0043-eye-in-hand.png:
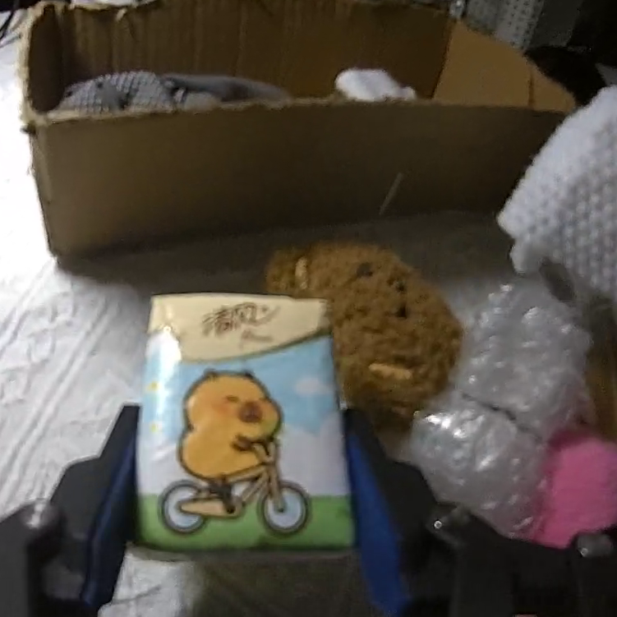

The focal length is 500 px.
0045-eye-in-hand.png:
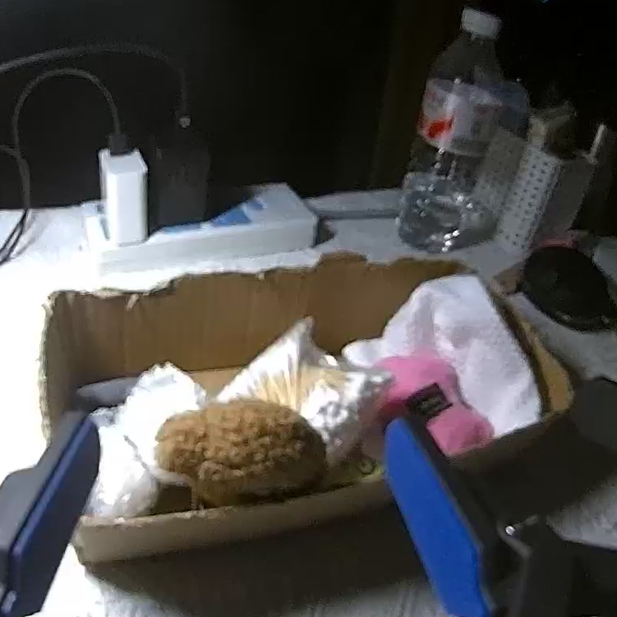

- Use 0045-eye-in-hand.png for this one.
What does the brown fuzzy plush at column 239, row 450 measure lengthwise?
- About 0.059 metres.
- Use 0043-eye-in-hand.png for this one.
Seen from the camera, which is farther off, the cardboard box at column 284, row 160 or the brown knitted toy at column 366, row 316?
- The cardboard box.
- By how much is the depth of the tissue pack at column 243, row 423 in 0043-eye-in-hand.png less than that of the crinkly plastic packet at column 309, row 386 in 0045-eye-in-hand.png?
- 0.132 metres.
